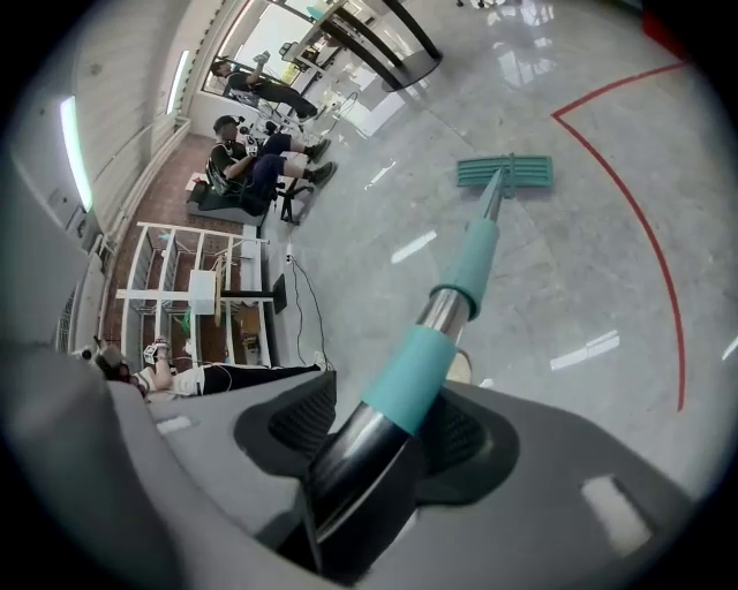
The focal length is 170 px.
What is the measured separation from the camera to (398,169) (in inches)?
30.14

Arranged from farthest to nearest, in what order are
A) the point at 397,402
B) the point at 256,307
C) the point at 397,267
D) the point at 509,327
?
the point at 256,307 > the point at 397,267 > the point at 509,327 > the point at 397,402

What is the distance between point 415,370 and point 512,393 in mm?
644

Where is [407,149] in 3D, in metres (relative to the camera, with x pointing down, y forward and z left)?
(-0.730, 0.725, -0.154)

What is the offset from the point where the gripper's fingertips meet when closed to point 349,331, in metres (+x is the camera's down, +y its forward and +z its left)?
(0.174, 0.874, 0.152)

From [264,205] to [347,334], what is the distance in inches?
55.40

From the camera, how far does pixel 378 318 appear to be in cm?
83.7

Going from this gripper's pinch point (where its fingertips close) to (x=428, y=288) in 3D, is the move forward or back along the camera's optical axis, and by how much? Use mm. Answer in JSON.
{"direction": "forward", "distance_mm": 565}

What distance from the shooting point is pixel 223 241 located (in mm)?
2153

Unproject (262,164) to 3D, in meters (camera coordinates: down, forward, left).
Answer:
(-1.028, 1.041, 0.921)

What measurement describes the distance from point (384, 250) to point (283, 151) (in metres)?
1.412

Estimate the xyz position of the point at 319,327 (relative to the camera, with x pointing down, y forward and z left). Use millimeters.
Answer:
(258, 1199, 415)

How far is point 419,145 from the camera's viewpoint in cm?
67.9

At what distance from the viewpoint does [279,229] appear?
192.8 cm

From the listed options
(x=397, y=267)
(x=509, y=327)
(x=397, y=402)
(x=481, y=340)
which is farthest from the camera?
(x=397, y=267)

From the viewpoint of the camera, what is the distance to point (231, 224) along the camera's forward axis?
2.343 meters

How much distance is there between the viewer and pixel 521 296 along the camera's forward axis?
45.1 cm

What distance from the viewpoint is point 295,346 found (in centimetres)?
149.2

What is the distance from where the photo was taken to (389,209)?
804mm

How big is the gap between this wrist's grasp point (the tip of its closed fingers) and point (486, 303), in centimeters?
56.3

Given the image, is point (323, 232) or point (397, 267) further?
point (323, 232)

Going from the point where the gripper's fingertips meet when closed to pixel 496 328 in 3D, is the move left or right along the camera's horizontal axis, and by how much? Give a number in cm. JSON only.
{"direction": "right", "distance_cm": 40.1}

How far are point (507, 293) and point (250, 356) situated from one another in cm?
269.0

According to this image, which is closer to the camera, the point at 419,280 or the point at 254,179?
the point at 419,280

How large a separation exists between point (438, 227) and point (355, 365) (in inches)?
32.56

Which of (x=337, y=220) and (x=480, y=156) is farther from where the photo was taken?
(x=337, y=220)

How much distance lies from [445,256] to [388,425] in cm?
64.8
